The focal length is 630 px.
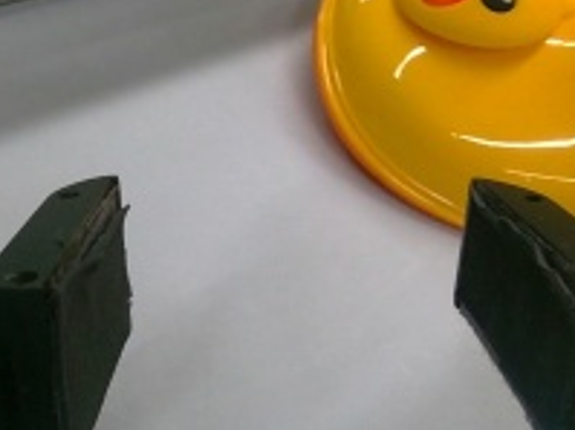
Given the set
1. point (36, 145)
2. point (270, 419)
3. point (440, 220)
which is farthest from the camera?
point (440, 220)

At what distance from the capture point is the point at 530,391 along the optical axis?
9.1cm

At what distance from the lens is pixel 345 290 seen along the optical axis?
16.2 cm

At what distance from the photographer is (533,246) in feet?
0.29

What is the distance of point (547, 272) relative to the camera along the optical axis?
8.6 centimetres

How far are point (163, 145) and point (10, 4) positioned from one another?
2.60 inches

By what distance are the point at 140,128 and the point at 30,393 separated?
10.8 cm

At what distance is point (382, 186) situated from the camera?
0.19m

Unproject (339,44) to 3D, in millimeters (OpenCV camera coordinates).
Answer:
(15, -50, 187)

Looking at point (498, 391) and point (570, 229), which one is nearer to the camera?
point (570, 229)

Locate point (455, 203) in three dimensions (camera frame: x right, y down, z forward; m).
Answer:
(0.047, -0.003, 0.180)

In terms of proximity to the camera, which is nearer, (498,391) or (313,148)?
(498,391)

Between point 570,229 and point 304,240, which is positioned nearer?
point 570,229

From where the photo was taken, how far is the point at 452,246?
18.1 centimetres

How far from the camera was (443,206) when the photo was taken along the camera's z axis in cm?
18.0

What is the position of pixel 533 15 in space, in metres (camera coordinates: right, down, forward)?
(0.067, -0.054, 0.176)

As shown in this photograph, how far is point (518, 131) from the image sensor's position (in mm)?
184

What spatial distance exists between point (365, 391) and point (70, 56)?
0.12 m

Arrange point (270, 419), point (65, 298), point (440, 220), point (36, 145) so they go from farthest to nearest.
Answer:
point (440, 220)
point (36, 145)
point (270, 419)
point (65, 298)

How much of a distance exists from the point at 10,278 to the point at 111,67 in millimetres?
120

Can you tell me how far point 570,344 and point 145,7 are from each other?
16.4cm

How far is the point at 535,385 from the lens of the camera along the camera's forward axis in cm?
9.0

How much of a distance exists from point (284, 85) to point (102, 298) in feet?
0.40
